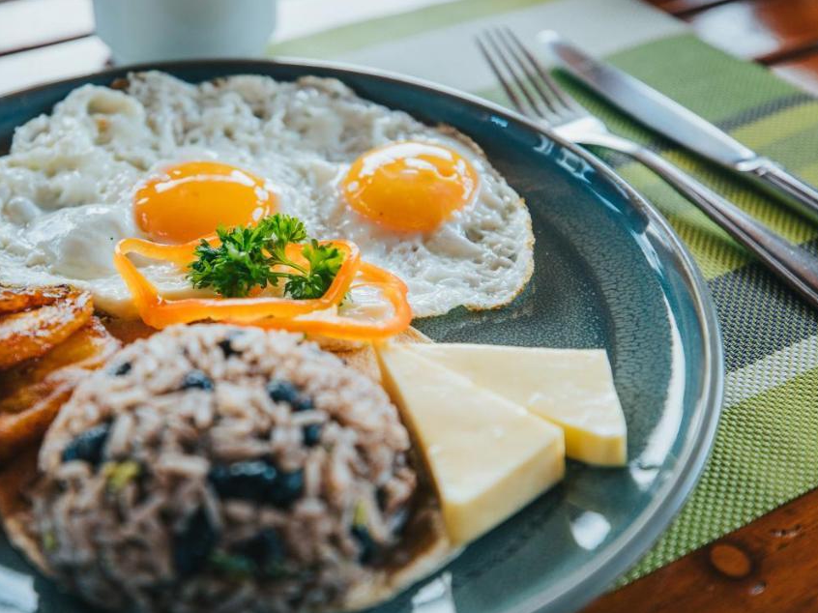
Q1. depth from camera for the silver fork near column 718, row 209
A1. 399 millimetres

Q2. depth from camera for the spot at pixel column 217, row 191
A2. 398 millimetres

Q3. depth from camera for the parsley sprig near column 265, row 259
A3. 363 millimetres

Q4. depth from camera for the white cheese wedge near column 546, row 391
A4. 324 millimetres

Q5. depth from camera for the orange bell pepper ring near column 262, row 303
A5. 351 millimetres

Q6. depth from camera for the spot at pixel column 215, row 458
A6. 279 millimetres

